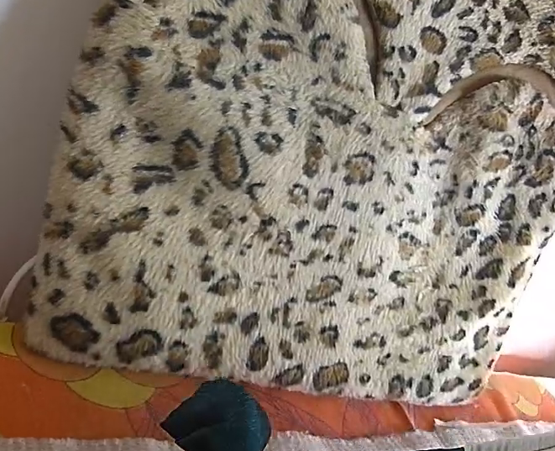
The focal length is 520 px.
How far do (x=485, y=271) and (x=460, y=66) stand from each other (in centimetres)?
15.2

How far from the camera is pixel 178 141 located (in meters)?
0.259

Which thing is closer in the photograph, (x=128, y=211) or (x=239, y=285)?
(x=128, y=211)

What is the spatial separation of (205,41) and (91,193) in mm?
95

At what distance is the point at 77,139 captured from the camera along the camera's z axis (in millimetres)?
241

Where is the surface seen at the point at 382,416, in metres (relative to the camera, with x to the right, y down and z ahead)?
(0.076, 0.132, 0.343)

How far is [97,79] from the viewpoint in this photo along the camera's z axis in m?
0.236

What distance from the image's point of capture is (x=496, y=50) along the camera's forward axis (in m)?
0.308

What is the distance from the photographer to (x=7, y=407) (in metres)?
0.222

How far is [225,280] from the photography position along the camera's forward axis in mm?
288

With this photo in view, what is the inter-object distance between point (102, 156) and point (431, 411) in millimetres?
302

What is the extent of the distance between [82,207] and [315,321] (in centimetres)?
15.5

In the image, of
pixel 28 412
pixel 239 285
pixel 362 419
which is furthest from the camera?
pixel 362 419

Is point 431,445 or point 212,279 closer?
point 212,279

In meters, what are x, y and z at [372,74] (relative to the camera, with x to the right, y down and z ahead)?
(0.056, -0.091, 0.294)

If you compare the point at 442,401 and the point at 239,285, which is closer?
the point at 239,285

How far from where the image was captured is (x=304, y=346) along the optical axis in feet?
1.023

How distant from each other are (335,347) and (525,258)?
0.172m

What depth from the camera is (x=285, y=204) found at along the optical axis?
29.3 centimetres

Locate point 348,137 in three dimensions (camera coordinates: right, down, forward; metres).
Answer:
(0.041, -0.052, 0.298)

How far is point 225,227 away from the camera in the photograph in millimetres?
284

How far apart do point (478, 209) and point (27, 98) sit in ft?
0.992

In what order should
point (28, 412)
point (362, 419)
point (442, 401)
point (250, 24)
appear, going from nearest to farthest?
point (28, 412), point (250, 24), point (362, 419), point (442, 401)
